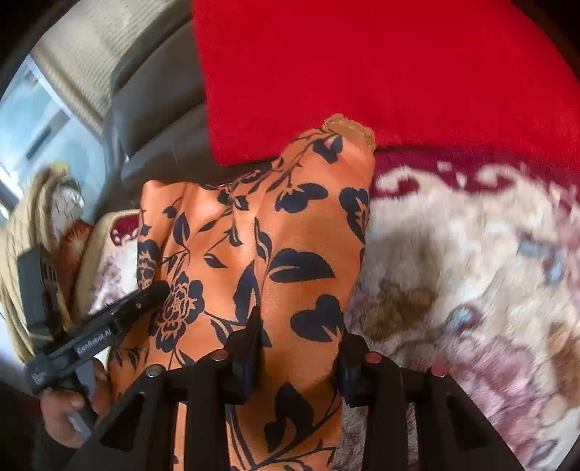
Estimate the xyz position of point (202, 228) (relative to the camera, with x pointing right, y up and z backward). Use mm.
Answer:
(-87, 24, -208)

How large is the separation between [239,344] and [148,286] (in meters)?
0.149

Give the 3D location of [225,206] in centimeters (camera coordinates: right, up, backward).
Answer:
(-6.5, 4.6, -21.4)

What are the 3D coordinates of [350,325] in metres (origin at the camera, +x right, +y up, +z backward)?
(0.046, -0.056, -0.164)

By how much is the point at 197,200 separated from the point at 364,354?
21.1cm

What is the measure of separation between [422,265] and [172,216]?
0.238 metres

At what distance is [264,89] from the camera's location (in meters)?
0.245

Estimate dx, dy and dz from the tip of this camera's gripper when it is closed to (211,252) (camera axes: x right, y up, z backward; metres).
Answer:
(-0.066, 0.036, -0.046)

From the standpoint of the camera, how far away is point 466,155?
18.6cm

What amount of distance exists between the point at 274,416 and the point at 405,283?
13.6 cm

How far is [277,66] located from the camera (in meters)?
0.222

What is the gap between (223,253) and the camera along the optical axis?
0.548ft

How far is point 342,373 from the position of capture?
0.256ft

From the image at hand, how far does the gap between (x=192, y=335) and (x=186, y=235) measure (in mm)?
107

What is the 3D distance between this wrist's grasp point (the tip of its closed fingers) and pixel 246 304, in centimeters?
3.0

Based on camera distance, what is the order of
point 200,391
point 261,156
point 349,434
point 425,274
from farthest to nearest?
point 261,156 → point 425,274 → point 349,434 → point 200,391

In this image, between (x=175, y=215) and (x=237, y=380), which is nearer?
(x=237, y=380)

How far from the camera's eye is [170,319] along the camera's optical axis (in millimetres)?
166

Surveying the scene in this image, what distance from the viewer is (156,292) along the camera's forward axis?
0.603 ft

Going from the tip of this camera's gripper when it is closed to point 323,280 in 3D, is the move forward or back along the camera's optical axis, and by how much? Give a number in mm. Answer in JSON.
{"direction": "back", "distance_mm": 24}

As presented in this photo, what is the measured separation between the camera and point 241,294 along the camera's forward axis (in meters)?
0.142

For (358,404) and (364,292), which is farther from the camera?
(364,292)

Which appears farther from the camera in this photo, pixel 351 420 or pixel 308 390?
pixel 351 420

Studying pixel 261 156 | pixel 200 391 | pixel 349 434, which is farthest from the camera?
pixel 261 156

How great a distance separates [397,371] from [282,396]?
0.048m

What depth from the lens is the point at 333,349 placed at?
0.091m

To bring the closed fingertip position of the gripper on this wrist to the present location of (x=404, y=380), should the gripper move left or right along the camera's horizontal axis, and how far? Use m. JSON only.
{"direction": "right", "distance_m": 0.043}
